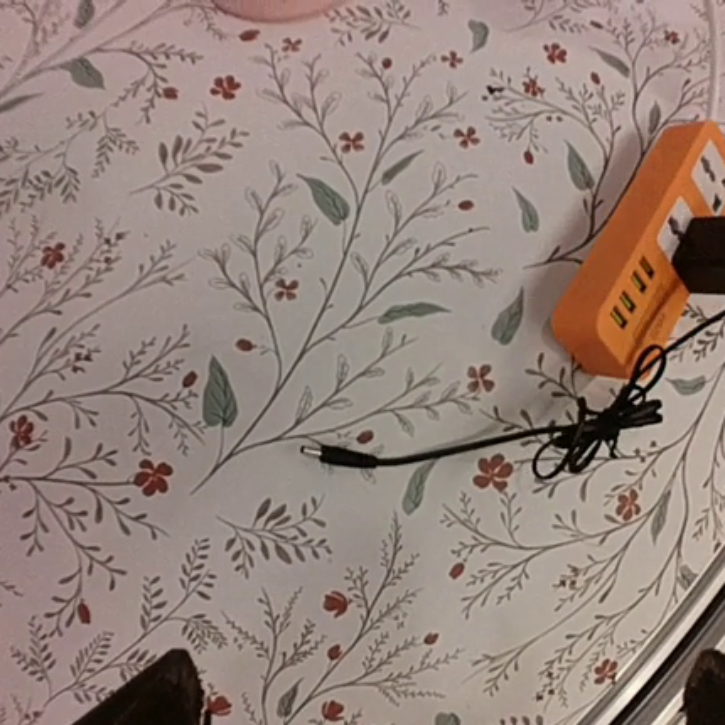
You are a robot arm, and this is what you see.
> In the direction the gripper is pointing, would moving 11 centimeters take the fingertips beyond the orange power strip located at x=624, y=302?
Nope
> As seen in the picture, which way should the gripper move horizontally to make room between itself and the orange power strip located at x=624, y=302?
Left
